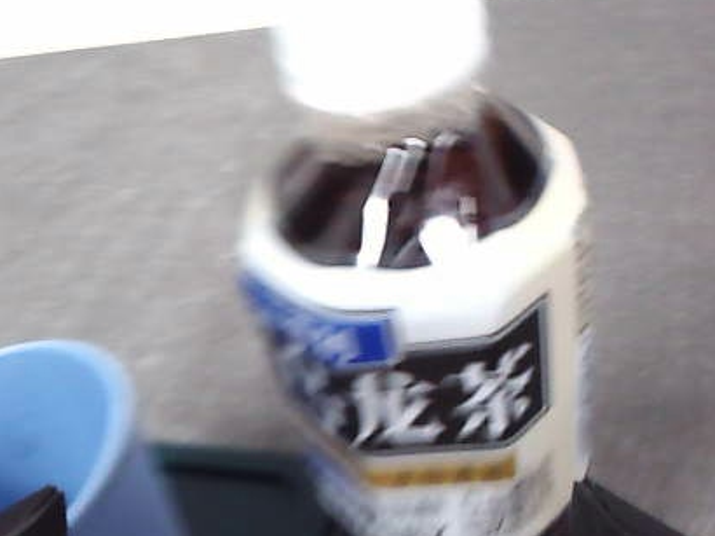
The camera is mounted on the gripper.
State the lateral offset of the blue cup at (27, 418) with respect to the gripper tips. I need it in centimeters. Round it.
left: 9 cm
am I lined up on the white cap at (370, 56) to within 4 cm
Reply YES or NO.
NO
What up/down adjustment of the end effector, in its own frame, centers it on the bottle at (414, 248) (centimeters)? Round it.
up: 4 cm
What depth would a depth sensor at the camera report for the bottle at (414, 248) (centimeters)? Round it.
around 12 cm
Need to know: does aligning with the bottle at (414, 248) require a leftward move of the jaws? Reply YES or NO.
NO
How far is the blue cup at (27, 418) beyond where the jaws currently end, along the gripper axis (centimeters)? Round it.
around 11 cm
